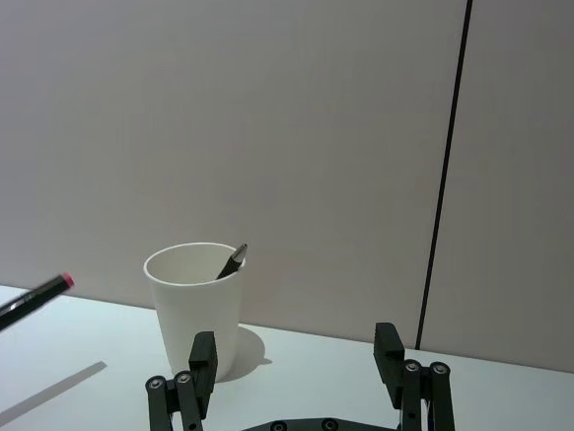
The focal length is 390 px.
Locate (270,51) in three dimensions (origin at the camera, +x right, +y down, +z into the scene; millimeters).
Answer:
(-15, -149, 356)

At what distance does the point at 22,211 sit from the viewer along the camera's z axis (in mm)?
478

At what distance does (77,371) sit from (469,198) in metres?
0.412

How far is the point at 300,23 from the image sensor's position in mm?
343

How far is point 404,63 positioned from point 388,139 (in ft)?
0.214

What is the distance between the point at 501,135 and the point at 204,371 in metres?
0.311

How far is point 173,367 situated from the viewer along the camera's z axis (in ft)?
1.164

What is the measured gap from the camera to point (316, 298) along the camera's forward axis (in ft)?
1.380

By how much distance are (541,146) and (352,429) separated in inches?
12.52

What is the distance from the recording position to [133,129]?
0.411m

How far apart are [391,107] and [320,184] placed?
0.096m

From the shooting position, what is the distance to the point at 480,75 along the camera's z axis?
1.056 ft

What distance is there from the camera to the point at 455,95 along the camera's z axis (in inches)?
13.06

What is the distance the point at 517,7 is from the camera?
0.302 meters

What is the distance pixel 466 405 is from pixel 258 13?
0.395 meters

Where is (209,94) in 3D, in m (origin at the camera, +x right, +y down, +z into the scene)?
(-0.076, -0.118, 0.381)

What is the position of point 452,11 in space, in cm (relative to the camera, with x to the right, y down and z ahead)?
(13.3, -16.4, 31.3)

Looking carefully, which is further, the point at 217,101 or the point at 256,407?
the point at 217,101

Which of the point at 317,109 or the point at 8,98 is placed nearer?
the point at 317,109

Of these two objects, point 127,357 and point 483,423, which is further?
point 127,357

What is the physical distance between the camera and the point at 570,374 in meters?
0.367

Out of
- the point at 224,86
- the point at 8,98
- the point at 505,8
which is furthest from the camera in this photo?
the point at 8,98

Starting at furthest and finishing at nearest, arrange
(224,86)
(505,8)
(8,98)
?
1. (8,98)
2. (224,86)
3. (505,8)
